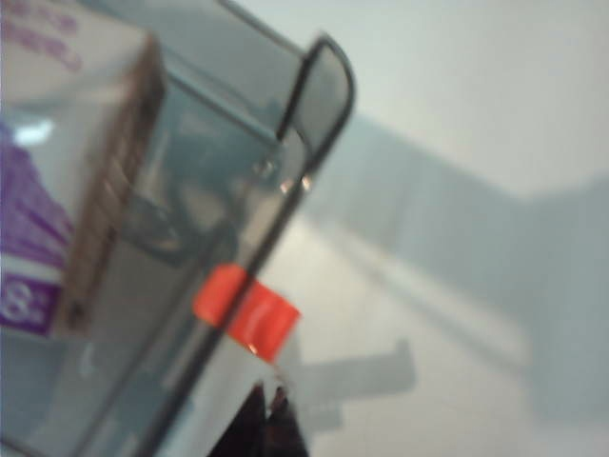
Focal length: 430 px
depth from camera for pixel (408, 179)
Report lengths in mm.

Around 227 millimeters.

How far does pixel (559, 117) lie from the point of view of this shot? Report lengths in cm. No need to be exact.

About 27 centimeters from the camera.

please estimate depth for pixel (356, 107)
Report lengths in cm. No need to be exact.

It's about 23 centimeters away.

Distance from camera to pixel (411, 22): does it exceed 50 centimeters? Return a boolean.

False

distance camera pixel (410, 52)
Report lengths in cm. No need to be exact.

25 centimeters.

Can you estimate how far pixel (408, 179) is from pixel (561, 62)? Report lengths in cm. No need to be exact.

Looks like 15 centimeters.

